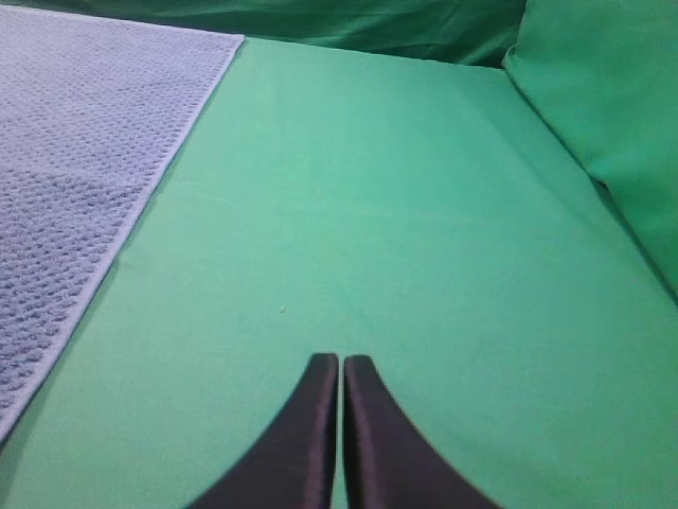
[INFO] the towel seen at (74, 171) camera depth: 388 mm
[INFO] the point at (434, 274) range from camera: 346 mm
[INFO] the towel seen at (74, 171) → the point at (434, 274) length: 271 mm
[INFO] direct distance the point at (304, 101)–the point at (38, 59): 271 mm
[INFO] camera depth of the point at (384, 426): 87 mm
